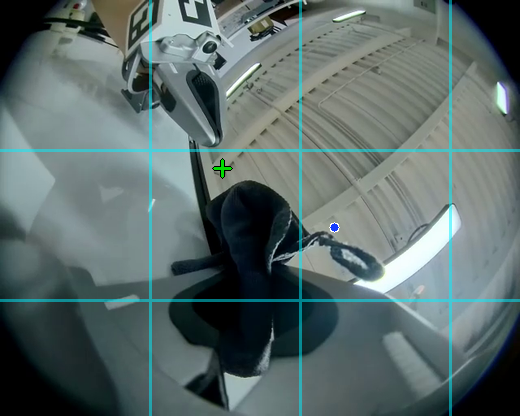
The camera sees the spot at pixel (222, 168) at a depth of 194.4 centimeters.
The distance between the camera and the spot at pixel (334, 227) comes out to 100.6 centimeters.
